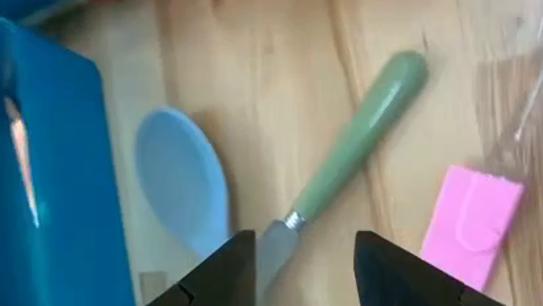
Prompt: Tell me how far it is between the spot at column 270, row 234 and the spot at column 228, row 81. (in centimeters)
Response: 9.5

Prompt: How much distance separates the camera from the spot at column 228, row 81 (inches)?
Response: 10.2

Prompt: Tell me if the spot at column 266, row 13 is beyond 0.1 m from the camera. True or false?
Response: true

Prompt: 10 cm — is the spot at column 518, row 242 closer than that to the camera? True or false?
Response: false

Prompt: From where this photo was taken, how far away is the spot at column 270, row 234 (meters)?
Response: 0.241

